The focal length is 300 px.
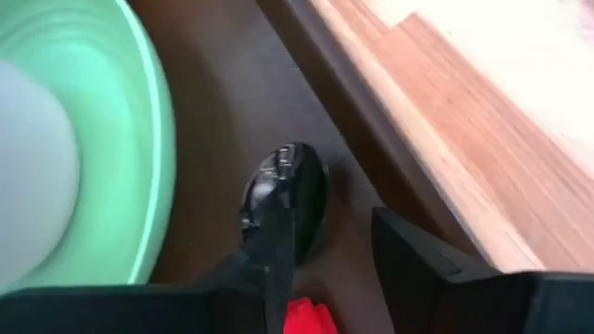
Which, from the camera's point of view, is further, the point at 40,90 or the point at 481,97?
the point at 40,90

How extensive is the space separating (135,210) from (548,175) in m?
0.204

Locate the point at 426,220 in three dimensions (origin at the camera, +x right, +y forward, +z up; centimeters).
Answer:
(4.7, 11.3, -2.0)

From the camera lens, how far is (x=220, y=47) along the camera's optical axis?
0.577 feet

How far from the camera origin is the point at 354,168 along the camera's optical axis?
5.63 inches

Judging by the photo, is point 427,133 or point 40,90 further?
point 40,90

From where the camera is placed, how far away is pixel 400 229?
0.083m

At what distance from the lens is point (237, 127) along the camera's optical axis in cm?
16.6

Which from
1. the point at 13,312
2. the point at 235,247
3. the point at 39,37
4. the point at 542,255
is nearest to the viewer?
the point at 13,312

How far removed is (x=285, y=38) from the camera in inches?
6.19

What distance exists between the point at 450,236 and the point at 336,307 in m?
0.063

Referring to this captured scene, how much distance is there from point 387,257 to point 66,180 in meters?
0.184

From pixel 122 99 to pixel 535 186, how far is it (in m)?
0.219

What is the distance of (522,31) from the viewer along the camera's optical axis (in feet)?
0.427

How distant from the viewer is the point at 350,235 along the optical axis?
0.460 ft

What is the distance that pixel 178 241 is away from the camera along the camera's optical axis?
170 millimetres

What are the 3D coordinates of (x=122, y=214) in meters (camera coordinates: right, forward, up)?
(-0.105, 0.175, -0.028)
